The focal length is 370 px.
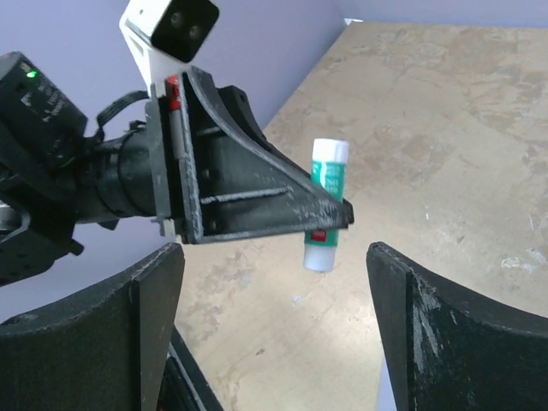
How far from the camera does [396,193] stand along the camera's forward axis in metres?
0.53

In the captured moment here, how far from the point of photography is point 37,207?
25.1 centimetres

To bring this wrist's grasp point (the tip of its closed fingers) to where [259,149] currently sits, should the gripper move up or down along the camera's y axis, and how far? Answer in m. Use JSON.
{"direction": "up", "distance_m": 0.059}

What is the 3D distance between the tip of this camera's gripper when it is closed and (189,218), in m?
0.08

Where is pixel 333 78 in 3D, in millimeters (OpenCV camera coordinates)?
(119, -255, 746)

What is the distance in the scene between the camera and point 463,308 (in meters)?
0.09

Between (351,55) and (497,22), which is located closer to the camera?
(497,22)

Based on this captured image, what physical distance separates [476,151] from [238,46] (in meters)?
0.49

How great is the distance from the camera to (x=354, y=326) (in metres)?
0.46

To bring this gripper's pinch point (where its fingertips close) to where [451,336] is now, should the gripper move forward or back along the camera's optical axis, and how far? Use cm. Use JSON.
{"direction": "back", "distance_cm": 5.3}

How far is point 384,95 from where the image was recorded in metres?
0.64

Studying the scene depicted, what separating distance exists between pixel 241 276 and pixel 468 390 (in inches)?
21.59

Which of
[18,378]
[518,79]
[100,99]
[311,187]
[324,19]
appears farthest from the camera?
[324,19]

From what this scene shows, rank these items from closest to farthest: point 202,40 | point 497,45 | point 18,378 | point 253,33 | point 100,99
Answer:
1. point 18,378
2. point 202,40
3. point 497,45
4. point 100,99
5. point 253,33

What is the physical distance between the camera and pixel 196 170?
0.21m

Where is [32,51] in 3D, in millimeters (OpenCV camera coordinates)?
(-368, -233, 567)

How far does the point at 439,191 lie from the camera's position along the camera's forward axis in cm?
48.8

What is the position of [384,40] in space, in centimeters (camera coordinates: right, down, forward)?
(21.2, -31.7, 71.3)

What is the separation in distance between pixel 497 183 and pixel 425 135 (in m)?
0.14

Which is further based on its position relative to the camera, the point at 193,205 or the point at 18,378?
the point at 193,205

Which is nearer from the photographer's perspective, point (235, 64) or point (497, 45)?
point (497, 45)

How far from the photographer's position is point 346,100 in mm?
688

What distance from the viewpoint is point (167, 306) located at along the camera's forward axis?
0.457 feet

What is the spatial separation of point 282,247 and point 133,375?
0.49 meters

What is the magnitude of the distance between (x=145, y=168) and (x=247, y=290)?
403 mm

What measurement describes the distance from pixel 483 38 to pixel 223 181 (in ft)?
1.84

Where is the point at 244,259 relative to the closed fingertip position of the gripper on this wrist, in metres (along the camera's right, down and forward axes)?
(-0.050, 0.063, 0.486)
